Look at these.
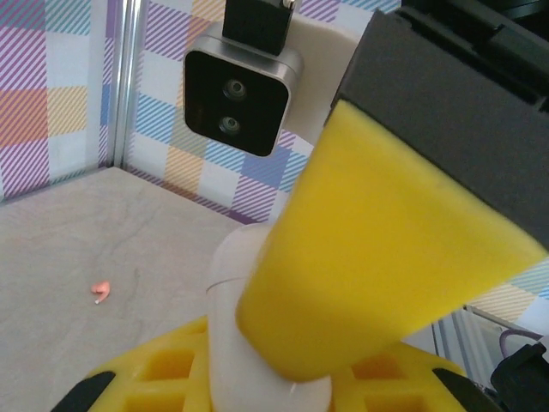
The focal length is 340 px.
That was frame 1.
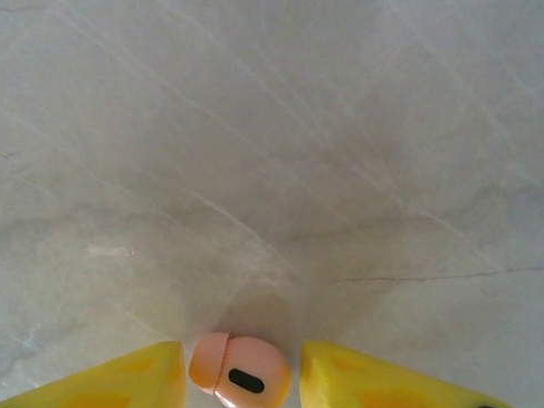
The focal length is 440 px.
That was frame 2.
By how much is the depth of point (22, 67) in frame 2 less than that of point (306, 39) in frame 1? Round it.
0.05 m
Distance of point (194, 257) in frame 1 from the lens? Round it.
0.55 m
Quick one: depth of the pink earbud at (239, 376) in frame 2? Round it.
0.09 m
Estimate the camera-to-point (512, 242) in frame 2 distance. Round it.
0.08 m
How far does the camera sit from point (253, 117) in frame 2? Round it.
0.07 m
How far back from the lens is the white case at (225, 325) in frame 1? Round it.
0.06 m
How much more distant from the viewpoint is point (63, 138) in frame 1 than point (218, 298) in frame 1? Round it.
0.57 m
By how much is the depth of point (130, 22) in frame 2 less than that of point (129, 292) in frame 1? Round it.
0.38 m
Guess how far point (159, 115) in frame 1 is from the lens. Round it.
0.73 m
